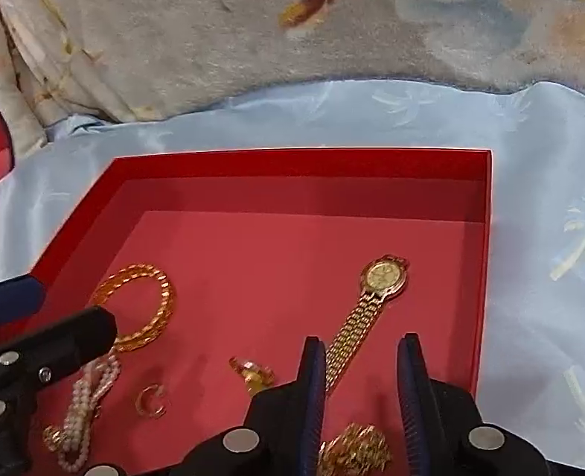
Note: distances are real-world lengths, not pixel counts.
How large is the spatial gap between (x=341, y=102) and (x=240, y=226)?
0.132 metres

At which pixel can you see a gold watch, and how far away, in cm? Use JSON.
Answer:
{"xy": [369, 312], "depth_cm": 21.3}

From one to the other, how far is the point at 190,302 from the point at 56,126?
0.418 metres

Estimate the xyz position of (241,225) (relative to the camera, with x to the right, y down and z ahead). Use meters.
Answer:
(-0.032, -0.008, 0.286)

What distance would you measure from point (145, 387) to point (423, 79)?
0.277 m

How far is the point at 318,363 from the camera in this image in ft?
0.345

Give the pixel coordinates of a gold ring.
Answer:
(250, 372)

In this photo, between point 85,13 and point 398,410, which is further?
point 85,13

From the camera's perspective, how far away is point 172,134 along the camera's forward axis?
1.333 feet

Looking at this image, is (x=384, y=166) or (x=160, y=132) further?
(x=160, y=132)

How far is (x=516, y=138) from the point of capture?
256 mm

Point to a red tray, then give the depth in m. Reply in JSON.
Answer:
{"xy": [298, 167], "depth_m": 0.250}

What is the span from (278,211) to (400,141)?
0.304 ft

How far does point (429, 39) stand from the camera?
0.943 feet

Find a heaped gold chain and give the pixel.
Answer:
[354,454]

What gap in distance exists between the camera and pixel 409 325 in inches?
8.10

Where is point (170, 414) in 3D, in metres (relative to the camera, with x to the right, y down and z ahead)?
(-0.062, 0.086, 0.210)

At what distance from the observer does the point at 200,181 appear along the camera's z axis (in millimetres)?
286

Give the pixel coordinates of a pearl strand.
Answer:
(86, 409)

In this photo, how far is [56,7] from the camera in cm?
39.3

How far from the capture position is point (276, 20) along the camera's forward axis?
0.324m

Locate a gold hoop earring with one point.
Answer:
(145,401)

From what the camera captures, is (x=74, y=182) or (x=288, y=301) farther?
(x=74, y=182)
